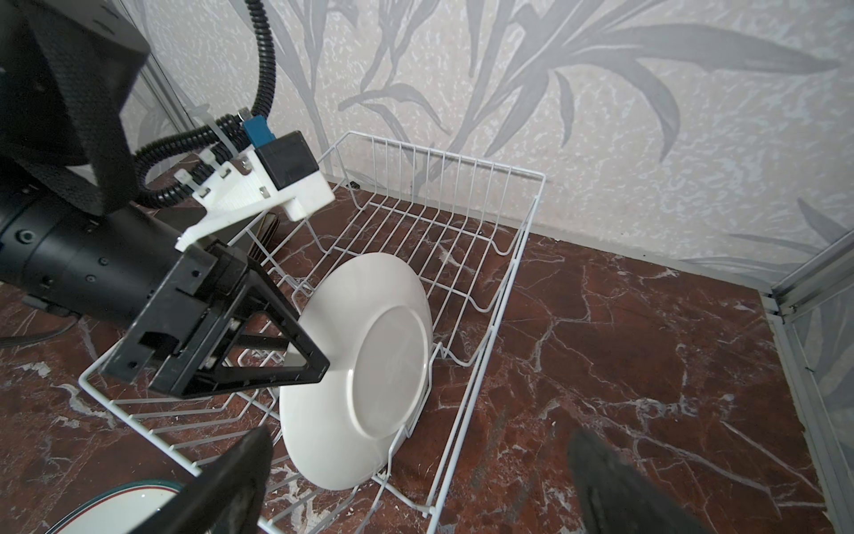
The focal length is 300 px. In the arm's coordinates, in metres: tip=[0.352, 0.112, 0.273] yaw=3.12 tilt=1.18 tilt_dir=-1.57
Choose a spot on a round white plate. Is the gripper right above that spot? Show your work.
Round white plate: pixel (366, 321)
Spot straight below the gripper: (426, 510)
Gap right in the image: about -0.043 m
Gap up in the image: about 0.107 m
Image right, in the arm's axes = (cos(yaw), sin(yaw)) = (cos(3.12), sin(3.12)) = (-1.000, 0.022)
Image up, in the arm's axes = (-sin(yaw), cos(yaw)) = (-0.022, -1.000)
Move = gap right * image right + gap up * image up = -0.043 * (-1.000, 0.022) + 0.107 * (-0.022, -1.000) = (0.041, -0.108) m
Target = tip + move = (0.352, 0.112) + (0.041, -0.108) = (0.393, 0.004) m
Length of the move = sqrt(0.041^2 + (-0.108)^2) = 0.116 m
Lined up (within 0.02 m)? 0.116 >= 0.02, so no
